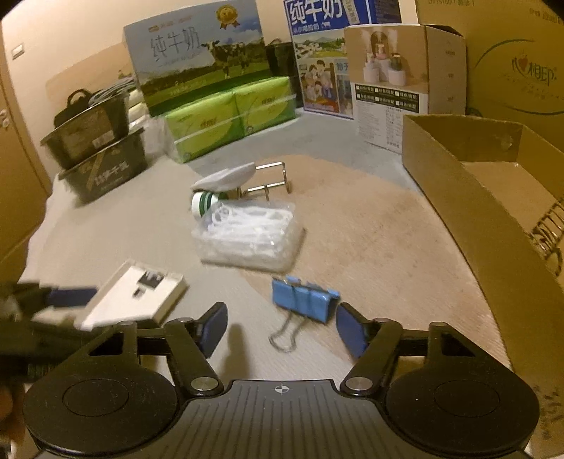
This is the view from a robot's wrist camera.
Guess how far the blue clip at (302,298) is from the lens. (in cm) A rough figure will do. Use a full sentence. The camera depth at the blue clip at (302,298) is 16 cm.
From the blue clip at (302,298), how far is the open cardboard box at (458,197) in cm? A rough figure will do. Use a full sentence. In the real scene, the blue clip at (302,298) and the open cardboard box at (458,197) are separated by 14 cm, point to point.
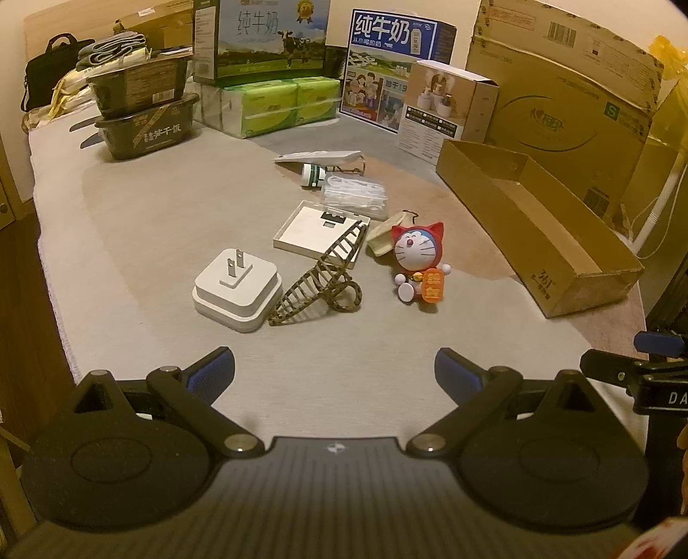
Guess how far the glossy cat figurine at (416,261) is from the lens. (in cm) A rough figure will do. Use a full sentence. The camera depth at the glossy cat figurine at (416,261) is 28 cm.
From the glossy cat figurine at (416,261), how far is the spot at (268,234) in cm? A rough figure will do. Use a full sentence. In the real scene, the glossy cat figurine at (416,261) and the spot at (268,234) are separated by 16 cm, point to point.
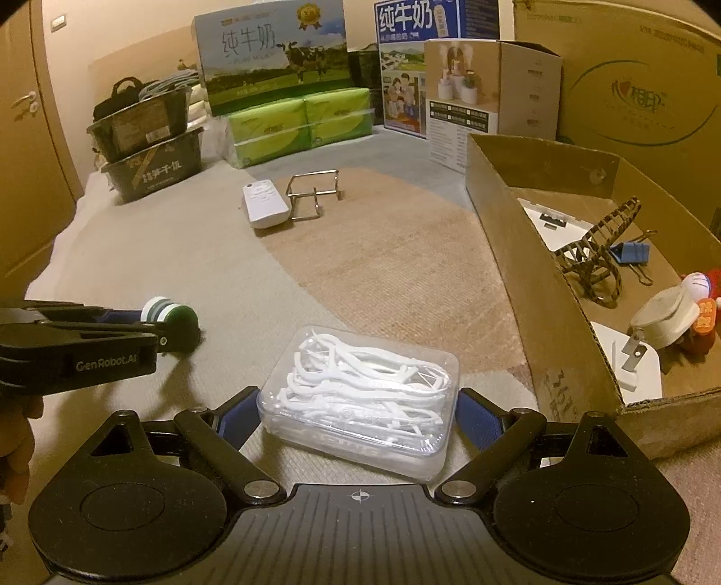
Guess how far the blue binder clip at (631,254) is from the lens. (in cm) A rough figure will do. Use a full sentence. The camera depth at the blue binder clip at (631,254) is 23 cm.
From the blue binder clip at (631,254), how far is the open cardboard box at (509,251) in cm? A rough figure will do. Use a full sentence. In the real scene, the blue binder clip at (631,254) and the open cardboard box at (509,251) are separated by 15 cm, point to point.
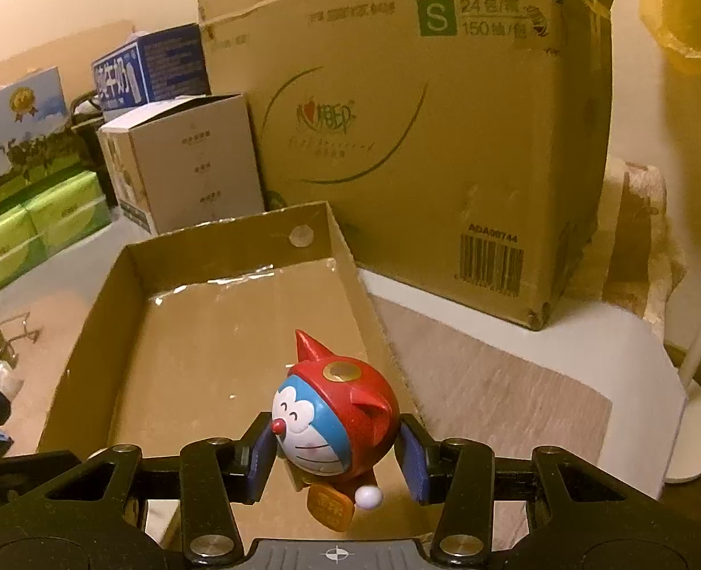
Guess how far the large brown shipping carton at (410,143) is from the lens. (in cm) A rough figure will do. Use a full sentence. The camera depth at the large brown shipping carton at (410,143) is 32 cm.
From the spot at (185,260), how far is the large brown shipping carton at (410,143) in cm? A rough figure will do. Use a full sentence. In the real scene, the spot at (185,260) and the large brown shipping carton at (410,143) are separated by 25 cm, point to point.
